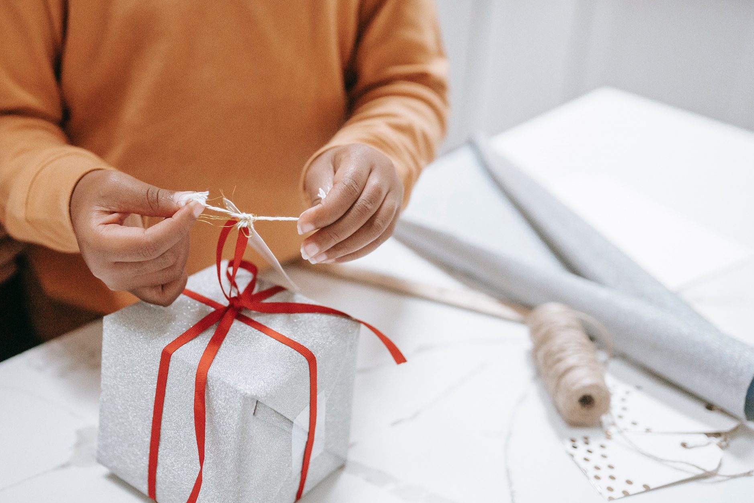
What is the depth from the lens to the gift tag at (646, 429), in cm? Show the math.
Opposite edges: (562, 441), (730, 430)
Physical size across the line of sight ≈ 14.6 cm
Size in the image = √((730 − 562)² + (441 − 430)²) = 168 px
Focal length ≈ 790 px
Distance = focal length × physical size ÷ size in the image = 790 × 14.6 ÷ 168 = 68.7 cm
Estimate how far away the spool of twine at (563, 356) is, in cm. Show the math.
Opposite edges: (555, 302), (582, 426)
Physical size across the line of sight ≈ 11.5 cm
Size in the image = √((582 − 555)² + (426 − 302)²) = 127 px
Distance = focal length × physical size ÷ size in the image = 790 × 11.5 ÷ 127 = 71.5 cm
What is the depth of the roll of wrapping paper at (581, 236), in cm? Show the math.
Opposite edges: (473, 140), (707, 330)
Physical size across the line of sight ≈ 34.6 cm
Size in the image = √((707 − 473)² + (330 − 140)²) = 301 px
Distance = focal length × physical size ÷ size in the image = 790 × 34.6 ÷ 301 = 90.8 cm
